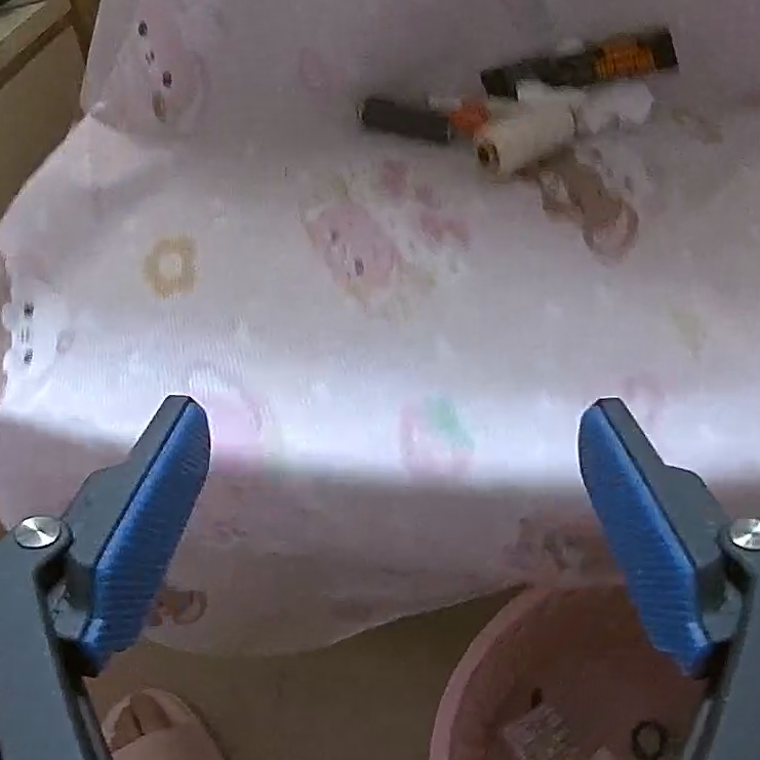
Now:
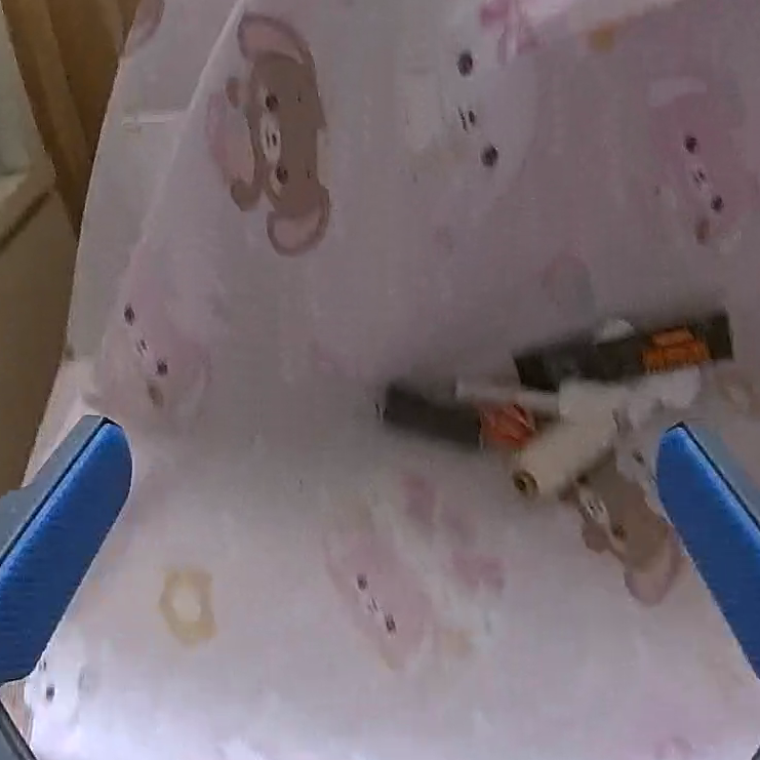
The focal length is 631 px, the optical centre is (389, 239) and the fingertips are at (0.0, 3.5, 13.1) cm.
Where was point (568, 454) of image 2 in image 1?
[527, 133]
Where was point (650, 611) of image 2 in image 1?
[611, 268]
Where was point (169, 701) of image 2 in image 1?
[143, 346]
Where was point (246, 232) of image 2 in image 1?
out of view
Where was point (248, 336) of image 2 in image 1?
[246, 46]
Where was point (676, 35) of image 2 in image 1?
out of view
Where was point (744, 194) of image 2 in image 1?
out of view
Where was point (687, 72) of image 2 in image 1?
out of view
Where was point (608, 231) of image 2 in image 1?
out of view
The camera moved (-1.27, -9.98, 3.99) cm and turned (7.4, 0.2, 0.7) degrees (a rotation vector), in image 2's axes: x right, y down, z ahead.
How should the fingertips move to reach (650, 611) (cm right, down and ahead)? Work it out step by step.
In image 1: (611, 268)
Lens distortion: too large to triangulate
Estimated depth: about 19.2 cm
Right of the camera: about 9.8 cm
Down from the camera: about 14.0 cm
From the fingertips = (right, down, depth) - fingertips = (9.8, 14.0, 19.2) - (0.0, 3.5, 13.1) = (9.8, 10.5, 6.1) cm
Between the fingers? no
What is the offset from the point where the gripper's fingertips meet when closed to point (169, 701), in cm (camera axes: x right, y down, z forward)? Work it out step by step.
In image 1: (143, 346)
Lens distortion: too large to triangulate
Estimated depth: about 17.5 cm
Right of the camera: about -8.1 cm
Down from the camera: about 16.9 cm
From the fingertips = (right, down, depth) - fingertips = (-8.1, 16.9, 17.5) - (0.0, 3.5, 13.1) = (-8.1, 13.4, 4.4) cm
Between the fingers? no
